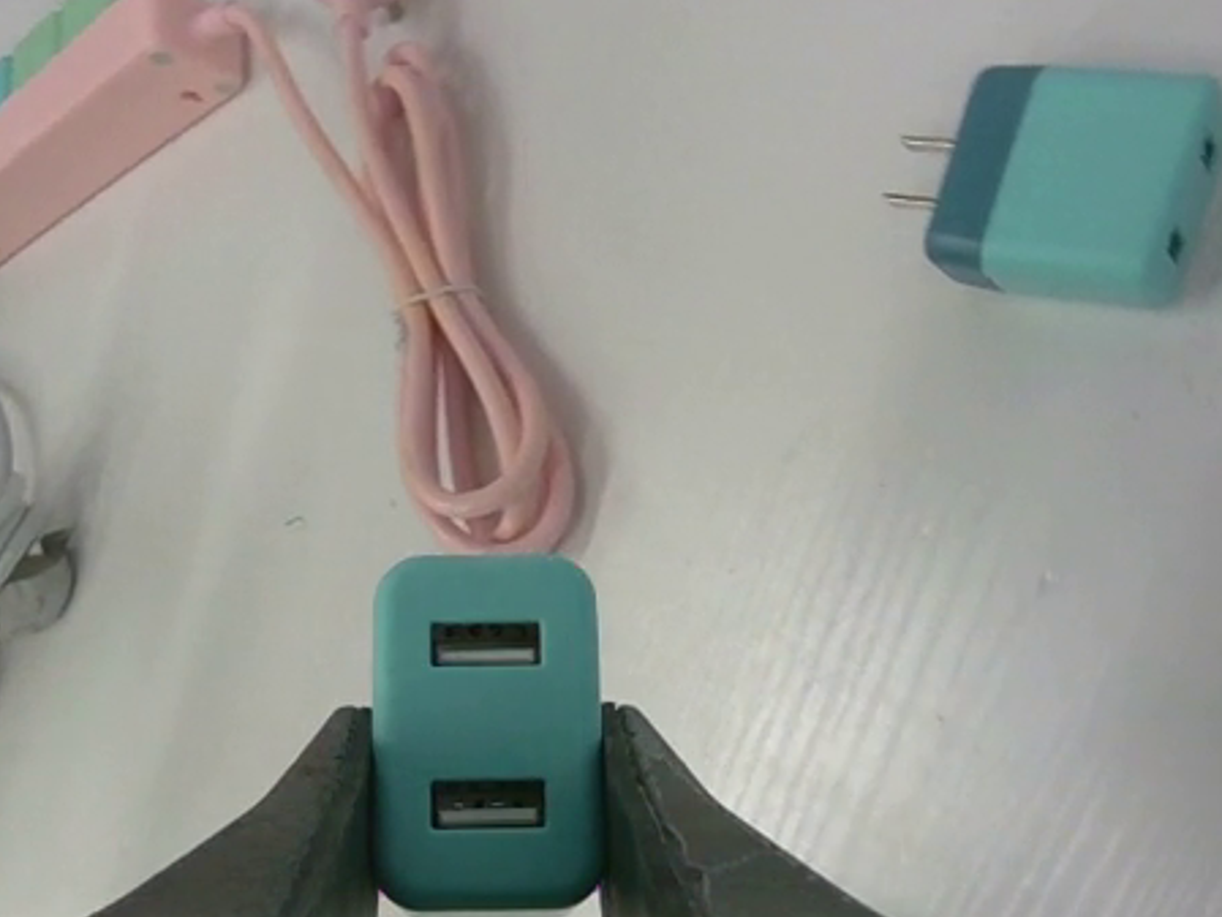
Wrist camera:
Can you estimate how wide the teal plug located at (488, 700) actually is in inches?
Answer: 1.0 inches
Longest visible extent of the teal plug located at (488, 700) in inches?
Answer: 1.5 inches
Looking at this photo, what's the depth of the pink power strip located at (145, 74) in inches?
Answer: 16.8 inches
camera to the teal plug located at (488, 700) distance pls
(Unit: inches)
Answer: 5.0 inches
